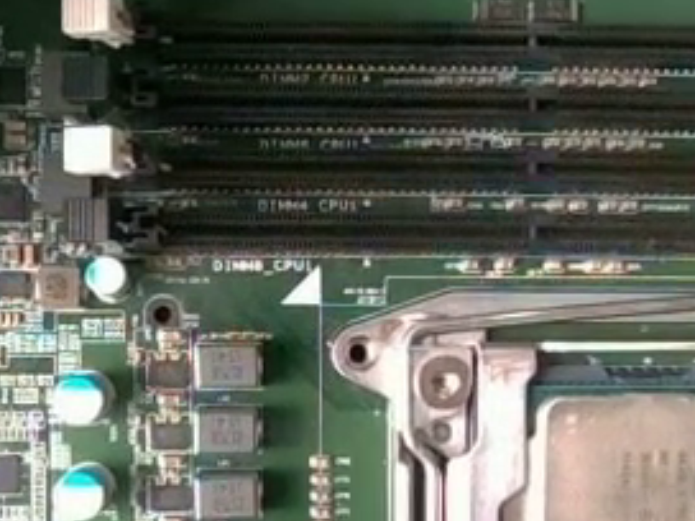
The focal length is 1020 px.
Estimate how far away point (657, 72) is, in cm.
16.8
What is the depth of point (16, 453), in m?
0.168
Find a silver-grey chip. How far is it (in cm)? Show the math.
Position in the image: (226, 494)
Edge pixels: (195, 496), (259, 496)
Size in pixels = 259 − 195 = 64 px
Actual size ≈ 1.0 cm
Depth = focal length × actual size ÷ size in pixels = 1020 × 1.0 ÷ 64 = 15.9 cm
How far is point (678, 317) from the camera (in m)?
0.168
